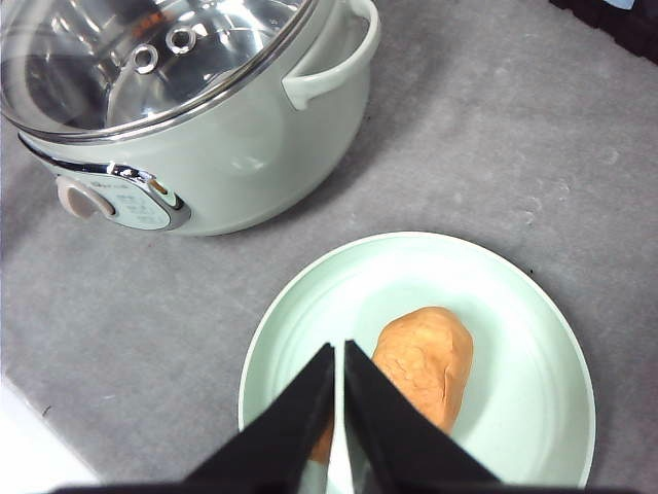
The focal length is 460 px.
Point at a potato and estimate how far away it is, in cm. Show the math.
Position in the image: (427, 360)
Opposite edges: (394, 320), (463, 389)
Apparent span = sqrt((463 - 394)^2 + (389 - 320)^2) = 98 px
Physical span: about 5.1 cm
Distance from the camera = focal length * physical span / apparent span = 460 * 5.1 / 98 = 23.9 cm
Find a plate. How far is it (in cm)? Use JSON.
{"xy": [514, 298], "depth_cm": 28.5}
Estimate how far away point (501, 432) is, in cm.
26.7
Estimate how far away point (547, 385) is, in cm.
26.8
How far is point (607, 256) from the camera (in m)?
0.297
